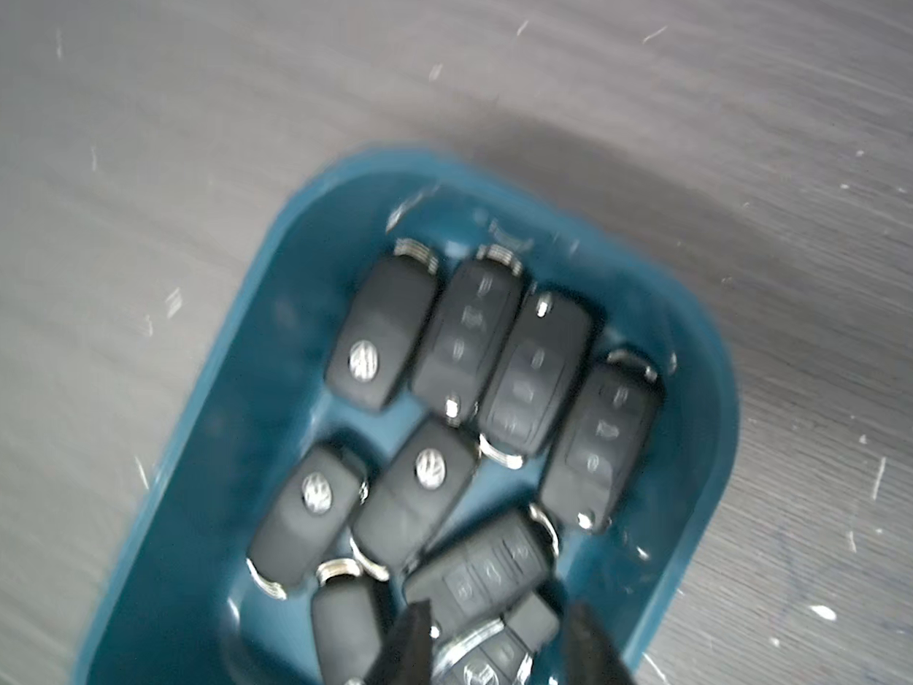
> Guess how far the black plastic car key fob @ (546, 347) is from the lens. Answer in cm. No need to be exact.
About 19 centimeters
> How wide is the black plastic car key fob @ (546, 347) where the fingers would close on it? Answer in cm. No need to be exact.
About 3 centimeters
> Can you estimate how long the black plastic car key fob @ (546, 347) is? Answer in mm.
About 70 millimeters
